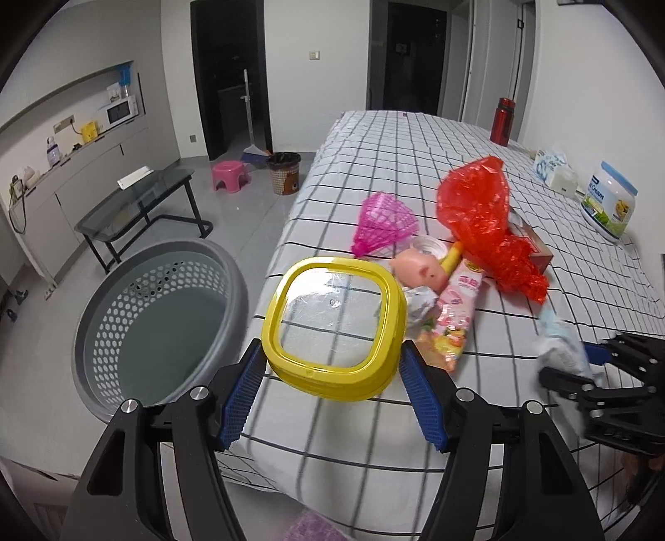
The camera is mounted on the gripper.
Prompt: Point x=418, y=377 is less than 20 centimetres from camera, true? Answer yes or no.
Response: yes

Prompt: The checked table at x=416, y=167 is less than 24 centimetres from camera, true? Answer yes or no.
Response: no

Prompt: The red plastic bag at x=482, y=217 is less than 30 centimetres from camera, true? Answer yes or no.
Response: yes

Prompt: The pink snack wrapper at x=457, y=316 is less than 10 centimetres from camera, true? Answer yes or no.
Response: no

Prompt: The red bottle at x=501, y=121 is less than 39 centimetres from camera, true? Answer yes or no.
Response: no

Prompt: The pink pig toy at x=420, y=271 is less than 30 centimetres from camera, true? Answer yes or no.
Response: yes

